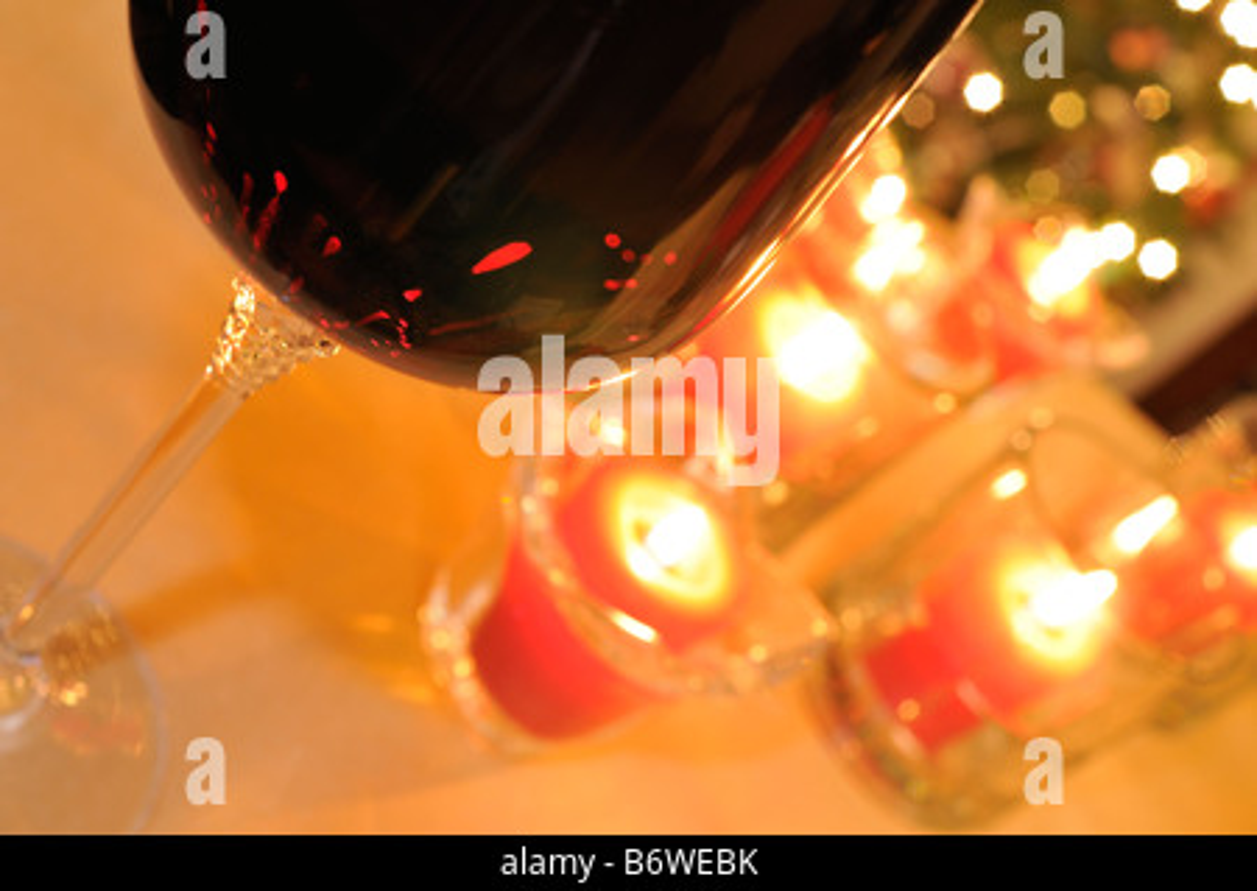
Edge to edge, the lit candle flame at (1071, 599) spans 12 mm.
The camera sees the lit candle flame at (1071, 599) at a depth of 484 mm.
Physically, out of the lit candle flame at (1071, 599) and the glass candle holder at (610, 601), the larger is the glass candle holder.
The estimated length of the red candle at (624, 585) is 60 mm.
Side to side, the width of the red candle at (624, 585) is about 40 mm.
